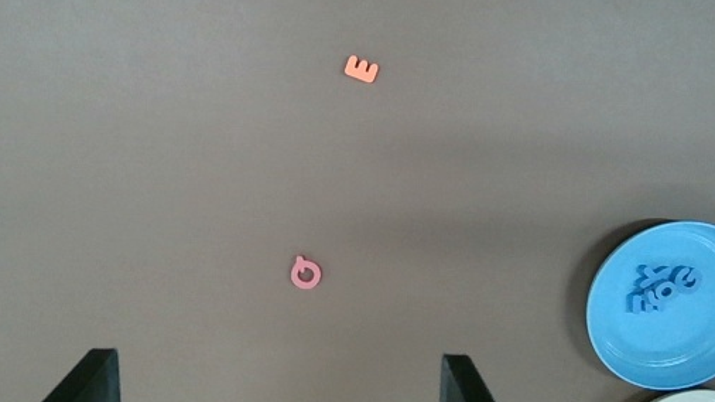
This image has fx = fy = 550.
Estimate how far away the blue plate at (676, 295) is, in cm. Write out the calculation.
Physical size ≈ 19.4 cm
Opposite edges: (674, 222), (674, 388)
Apparent size = 388 - 222 = 166 px
Depth = focal length * physical size / apparent size = 550 * 19.4 / 166 = 64.3 cm
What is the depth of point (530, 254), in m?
0.617
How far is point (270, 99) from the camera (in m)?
0.585
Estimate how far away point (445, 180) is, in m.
0.601
